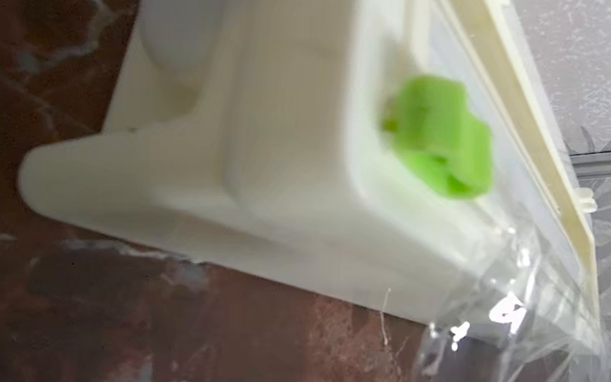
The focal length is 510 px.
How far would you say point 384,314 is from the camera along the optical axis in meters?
0.229

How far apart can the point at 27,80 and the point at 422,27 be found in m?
0.080

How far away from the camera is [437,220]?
8.1 centimetres

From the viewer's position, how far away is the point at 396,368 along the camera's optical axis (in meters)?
0.237

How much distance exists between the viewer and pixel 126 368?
0.128 meters

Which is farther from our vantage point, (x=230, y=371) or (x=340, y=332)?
(x=340, y=332)

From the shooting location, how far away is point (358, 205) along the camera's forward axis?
0.065 m

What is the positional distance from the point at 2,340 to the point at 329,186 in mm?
76

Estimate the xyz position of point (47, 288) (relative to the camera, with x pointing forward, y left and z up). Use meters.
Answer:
(0.115, 0.049, -0.017)

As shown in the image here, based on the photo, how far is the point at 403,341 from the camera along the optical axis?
0.244 meters

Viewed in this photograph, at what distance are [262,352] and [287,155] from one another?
11.1cm

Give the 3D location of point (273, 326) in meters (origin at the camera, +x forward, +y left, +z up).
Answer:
(0.169, 0.008, -0.039)

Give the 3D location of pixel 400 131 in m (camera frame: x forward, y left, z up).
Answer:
(0.067, -0.013, 0.007)

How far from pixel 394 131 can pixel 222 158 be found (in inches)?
0.95

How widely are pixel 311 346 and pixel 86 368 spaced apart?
0.082 meters

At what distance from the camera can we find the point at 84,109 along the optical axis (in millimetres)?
123

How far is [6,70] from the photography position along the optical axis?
0.110 metres

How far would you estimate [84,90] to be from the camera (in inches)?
4.83

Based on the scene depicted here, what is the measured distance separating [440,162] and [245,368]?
0.354ft
